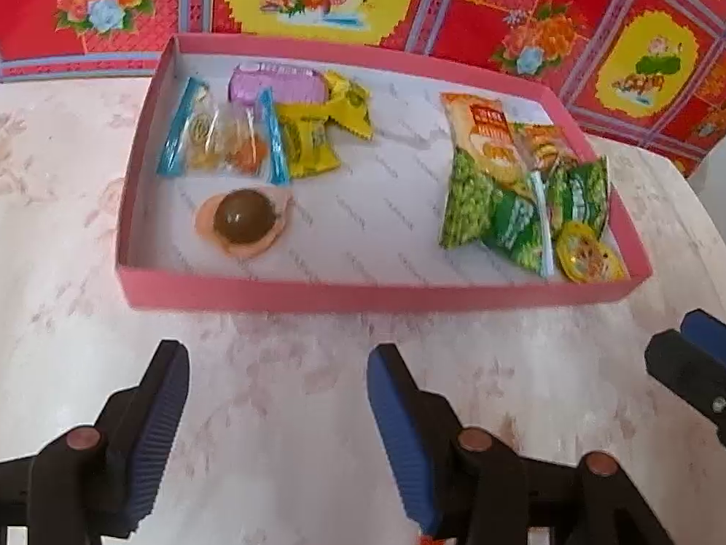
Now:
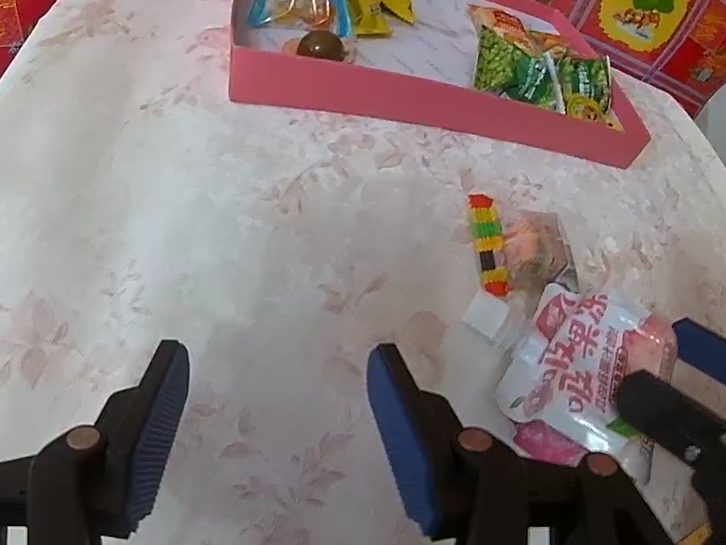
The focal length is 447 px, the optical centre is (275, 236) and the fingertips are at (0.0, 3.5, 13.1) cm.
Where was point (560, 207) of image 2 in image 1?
[533, 396]
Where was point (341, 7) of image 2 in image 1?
[273, 143]
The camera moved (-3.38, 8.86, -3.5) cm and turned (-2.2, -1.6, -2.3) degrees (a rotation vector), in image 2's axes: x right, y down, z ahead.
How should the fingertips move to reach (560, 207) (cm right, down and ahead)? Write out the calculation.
In image 1: (533, 396)
Lens distortion: too large to triangulate
Estimated depth ≈ 21.1 cm
Right of the camera ≈ 15.8 cm
Down from the camera ≈ -1.6 cm
Offset = (right, down, depth) − fingertips = (15.8, -1.6, 21.1) − (0.0, 3.5, 13.1) = (15.8, -5.1, 8.0) cm
Is that point where the fingertips would close? no
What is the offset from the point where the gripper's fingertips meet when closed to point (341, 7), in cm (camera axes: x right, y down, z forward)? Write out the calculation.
In image 1: (273, 143)
Lens distortion: too large to triangulate
Estimated depth ≈ 25.4 cm
Right of the camera ≈ 4.2 cm
Down from the camera ≈ -14.4 cm
Offset = (right, down, depth) − fingertips = (4.2, -14.4, 25.4) − (0.0, 3.5, 13.1) = (4.2, -17.9, 12.3) cm
Is that point where the fingertips would close? no
